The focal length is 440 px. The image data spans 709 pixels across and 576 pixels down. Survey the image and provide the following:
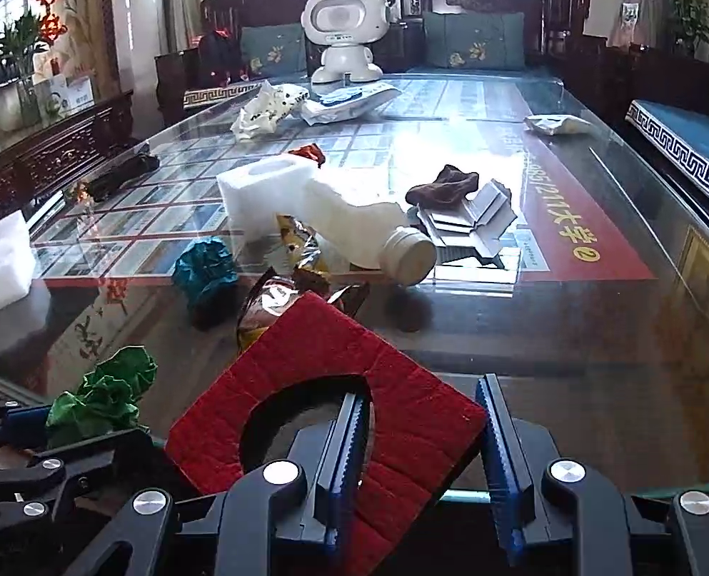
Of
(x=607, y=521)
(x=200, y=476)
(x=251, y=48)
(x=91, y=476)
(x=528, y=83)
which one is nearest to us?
(x=607, y=521)

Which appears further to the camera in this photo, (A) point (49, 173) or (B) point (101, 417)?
(A) point (49, 173)

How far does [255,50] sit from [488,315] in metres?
2.388

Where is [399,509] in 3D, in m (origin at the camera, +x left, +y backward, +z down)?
(-0.009, -0.093, 0.052)

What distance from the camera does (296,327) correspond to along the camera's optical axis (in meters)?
0.130

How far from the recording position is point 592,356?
0.245 meters

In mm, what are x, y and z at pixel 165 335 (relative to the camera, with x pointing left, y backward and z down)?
(142, -305, 35)

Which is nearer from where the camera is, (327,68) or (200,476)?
(200,476)

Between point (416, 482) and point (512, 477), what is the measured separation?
27 millimetres

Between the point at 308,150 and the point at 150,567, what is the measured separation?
1.625 feet

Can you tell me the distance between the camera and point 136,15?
2026 millimetres

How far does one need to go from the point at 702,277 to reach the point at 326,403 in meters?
0.357

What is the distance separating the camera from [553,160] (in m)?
0.538

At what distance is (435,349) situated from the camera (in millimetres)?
269

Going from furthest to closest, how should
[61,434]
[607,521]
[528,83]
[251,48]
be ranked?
[251,48] → [528,83] → [61,434] → [607,521]

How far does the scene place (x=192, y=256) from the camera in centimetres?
32.7

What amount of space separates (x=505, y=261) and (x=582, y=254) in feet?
0.240

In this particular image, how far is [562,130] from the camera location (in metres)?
0.632

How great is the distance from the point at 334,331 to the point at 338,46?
125.1 centimetres

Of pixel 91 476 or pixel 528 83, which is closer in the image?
pixel 91 476

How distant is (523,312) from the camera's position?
28.9 cm

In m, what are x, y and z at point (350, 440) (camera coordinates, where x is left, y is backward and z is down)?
(0.001, -0.096, 0.035)

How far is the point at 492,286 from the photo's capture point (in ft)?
1.038
